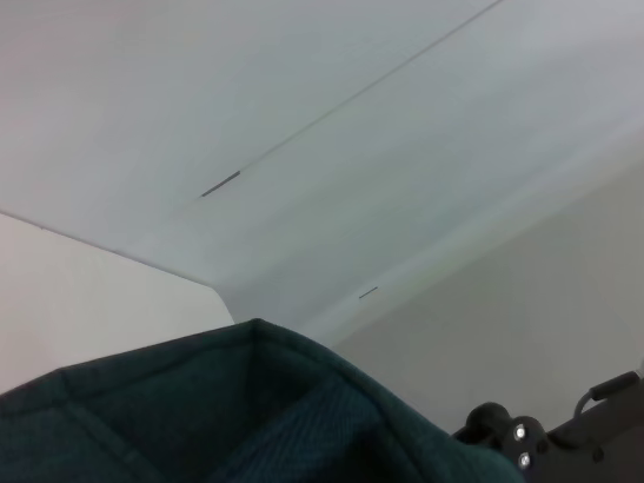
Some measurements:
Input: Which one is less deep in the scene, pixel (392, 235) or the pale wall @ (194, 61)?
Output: the pale wall @ (194, 61)
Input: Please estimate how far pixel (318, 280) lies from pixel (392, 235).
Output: about 5.3 inches
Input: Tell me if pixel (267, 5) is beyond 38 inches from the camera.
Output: nope
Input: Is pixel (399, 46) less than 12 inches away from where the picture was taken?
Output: nope
